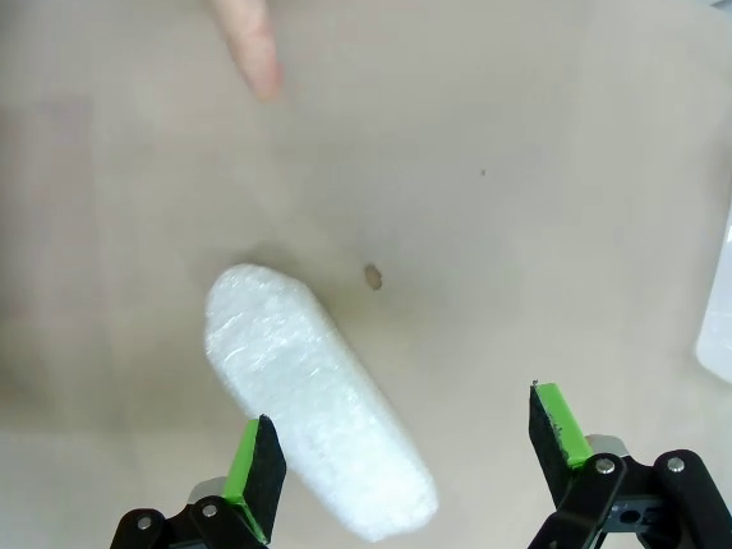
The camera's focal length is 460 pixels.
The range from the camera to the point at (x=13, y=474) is 26.2 cm.
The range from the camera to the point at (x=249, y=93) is 25.8 cm.
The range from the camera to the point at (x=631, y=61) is 29.7 cm.
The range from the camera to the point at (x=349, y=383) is 21.6 cm.
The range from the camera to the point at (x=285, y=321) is 20.4 cm.
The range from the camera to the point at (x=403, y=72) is 27.1 cm.
